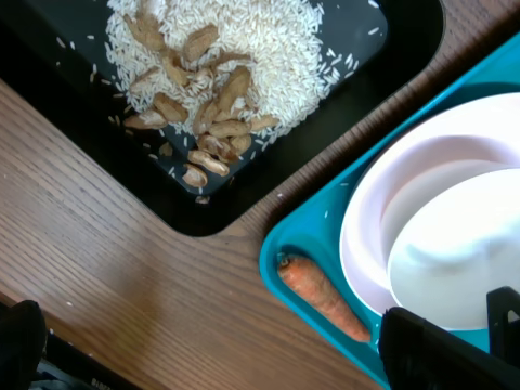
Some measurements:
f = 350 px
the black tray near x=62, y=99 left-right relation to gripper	left
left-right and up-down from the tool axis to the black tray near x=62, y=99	left 9.2 cm, then up 3.1 cm
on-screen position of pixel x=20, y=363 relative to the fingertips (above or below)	below
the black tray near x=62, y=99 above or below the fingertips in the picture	above
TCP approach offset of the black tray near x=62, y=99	14.8 cm
